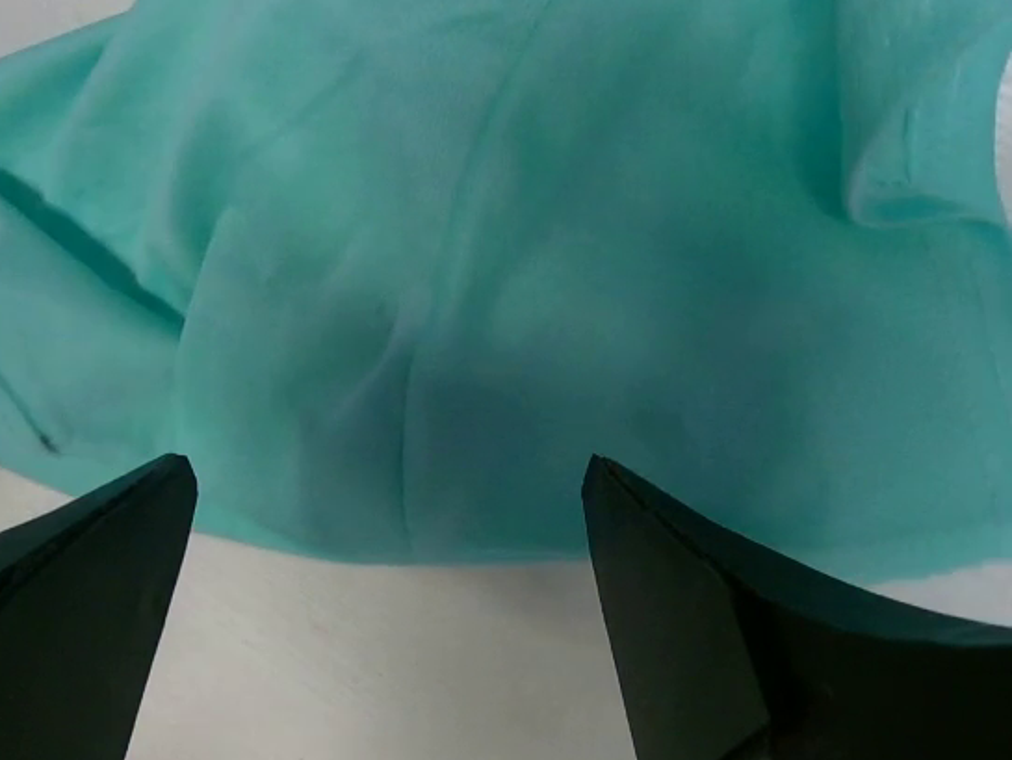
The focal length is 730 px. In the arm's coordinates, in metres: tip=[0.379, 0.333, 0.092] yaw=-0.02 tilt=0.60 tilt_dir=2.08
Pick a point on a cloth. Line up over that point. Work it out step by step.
Cloth: at (387, 225)
Where the gripper would land: (448, 397)
Gap right in the image ≈ -0.016 m
Gap up in the image ≈ 0.043 m
Image right, in the arm's axes = (cos(yaw), sin(yaw)) = (cos(-0.02), sin(-0.02)) = (1.000, -0.020)
Image up, in the arm's axes = (-sin(yaw), cos(yaw)) = (0.020, 1.000)
Move = gap right × image right + gap up × image up = -0.016 × (1.000, -0.020) + 0.043 × (0.020, 1.000) = (-0.015, 0.043) m
Target = tip + move = (0.379, 0.333) + (-0.015, 0.043) = (0.364, 0.376) m
Length of the move = √((-0.015)² + 0.043²) = 0.046 m
Lined up already (within 0.02 m)? 0.046 ≥ 0.02, so no
